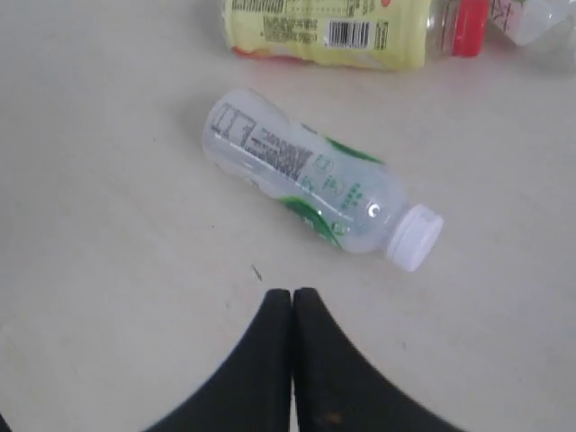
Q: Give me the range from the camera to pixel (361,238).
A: 27.8cm
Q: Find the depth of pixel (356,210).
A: 27.5cm
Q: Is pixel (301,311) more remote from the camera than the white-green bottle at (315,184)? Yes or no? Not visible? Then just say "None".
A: no
